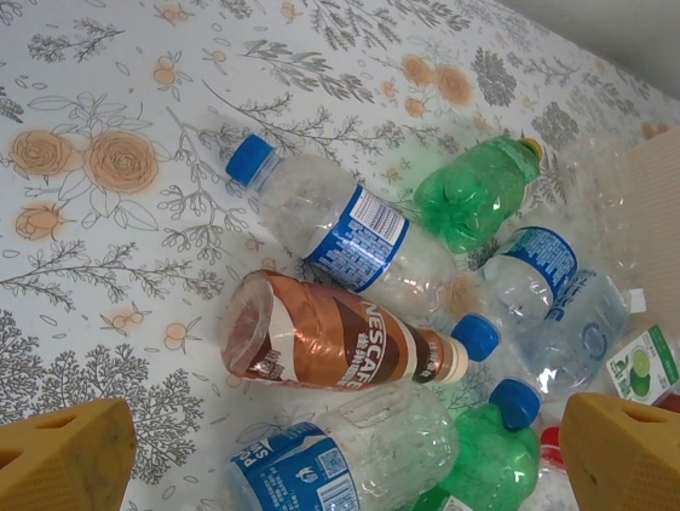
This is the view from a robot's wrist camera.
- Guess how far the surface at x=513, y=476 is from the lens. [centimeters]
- 29.8 cm
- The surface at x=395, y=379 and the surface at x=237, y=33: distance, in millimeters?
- 259 mm
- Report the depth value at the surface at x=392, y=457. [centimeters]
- 25.4 cm
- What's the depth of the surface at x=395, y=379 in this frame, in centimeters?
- 28.8 cm
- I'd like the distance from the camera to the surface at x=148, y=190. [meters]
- 0.280 m
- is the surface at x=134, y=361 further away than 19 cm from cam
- Yes
